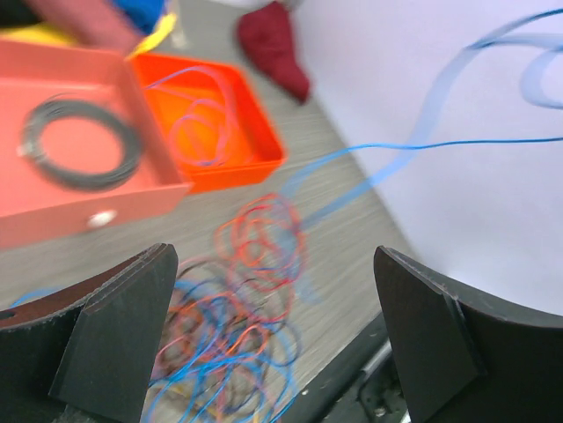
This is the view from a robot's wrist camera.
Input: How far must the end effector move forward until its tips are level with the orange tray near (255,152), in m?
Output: 0.36 m
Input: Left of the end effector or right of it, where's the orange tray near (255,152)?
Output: Left
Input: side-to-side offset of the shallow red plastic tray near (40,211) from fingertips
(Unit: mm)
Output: Left by 192 mm
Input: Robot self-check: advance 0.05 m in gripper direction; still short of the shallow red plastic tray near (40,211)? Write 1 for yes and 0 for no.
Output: 1
